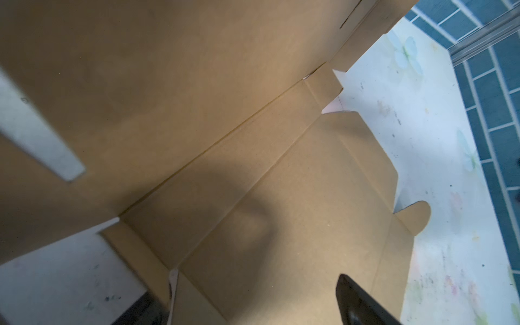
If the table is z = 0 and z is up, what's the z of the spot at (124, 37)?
Its height is 8.7 cm.

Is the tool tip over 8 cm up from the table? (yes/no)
no

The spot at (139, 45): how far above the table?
Its height is 8.4 cm.

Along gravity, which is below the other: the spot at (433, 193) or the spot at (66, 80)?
It's the spot at (433, 193).

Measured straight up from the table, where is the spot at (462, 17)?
It's 3.5 cm up.

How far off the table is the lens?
It's 13.3 cm up.

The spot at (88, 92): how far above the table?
It's 7.7 cm up.

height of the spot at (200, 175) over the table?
It's 0.0 cm up.

